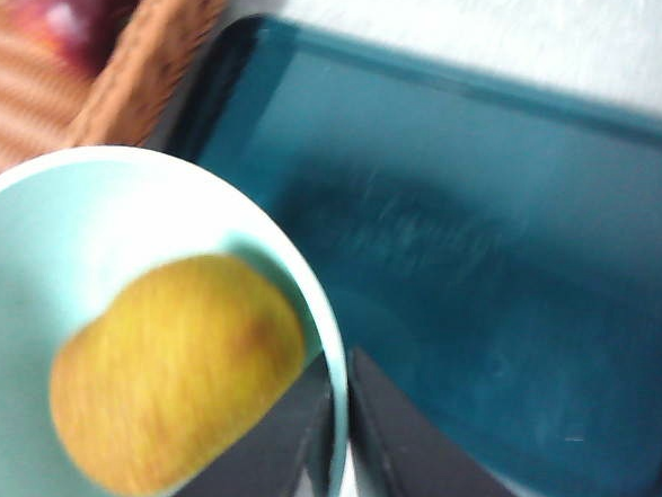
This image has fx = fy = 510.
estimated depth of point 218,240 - 0.14 m
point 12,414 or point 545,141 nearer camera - point 12,414
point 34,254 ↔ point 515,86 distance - 0.20 m
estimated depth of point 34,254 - 0.15 m
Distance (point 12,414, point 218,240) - 0.08 m
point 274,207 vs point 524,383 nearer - point 524,383
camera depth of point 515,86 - 0.23 m
